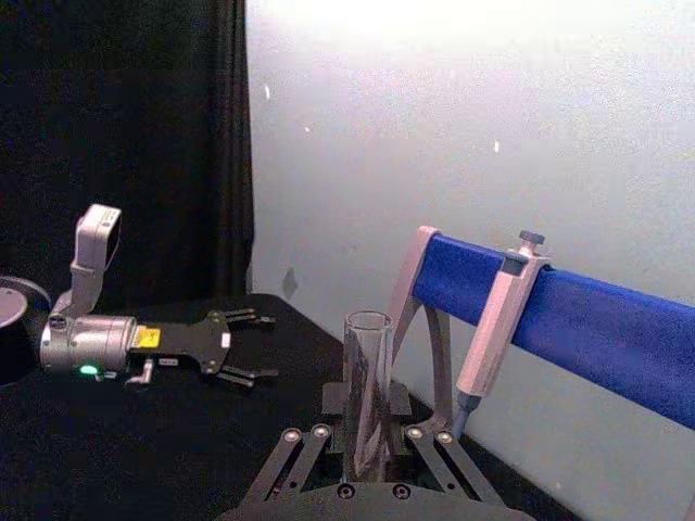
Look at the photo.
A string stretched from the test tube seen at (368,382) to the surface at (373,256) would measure 22 inches.
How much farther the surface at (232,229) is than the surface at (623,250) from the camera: 26 inches.
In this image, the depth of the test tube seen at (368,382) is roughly 5 inches.
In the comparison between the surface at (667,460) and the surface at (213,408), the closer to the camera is the surface at (667,460).
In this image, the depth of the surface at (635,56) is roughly 14 inches.
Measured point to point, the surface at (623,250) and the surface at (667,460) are 7 inches apart.
